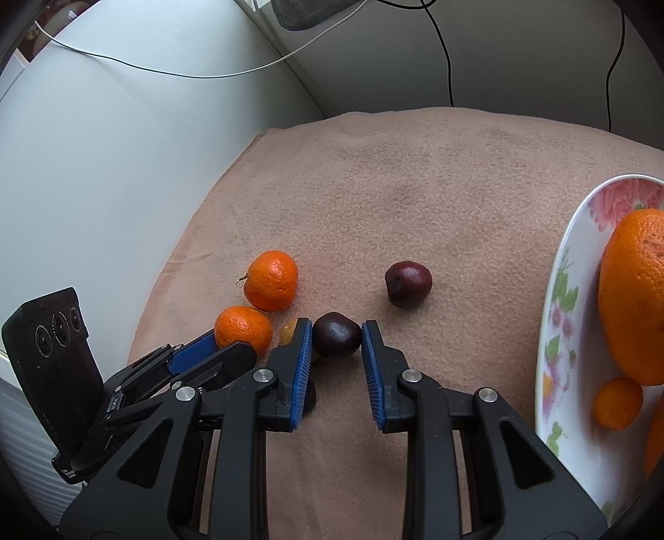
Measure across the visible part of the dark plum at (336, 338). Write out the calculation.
Real size ~ 2.4 cm
Opposite edges: (336, 312), (336, 359)
Size in pixels = 359 - 312 = 47 px
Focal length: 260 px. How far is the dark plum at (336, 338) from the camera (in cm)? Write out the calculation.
Distance = focal length * real size / size in pixels = 260 * 2.4 / 47 = 13.3 cm
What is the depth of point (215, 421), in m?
0.064
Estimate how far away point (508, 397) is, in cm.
8.3
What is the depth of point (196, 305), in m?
0.225
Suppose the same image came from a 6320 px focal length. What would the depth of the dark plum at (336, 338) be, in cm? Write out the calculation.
Distance = focal length * real size / size in pixels = 6320 * 2.4 / 47 = 322.7 cm
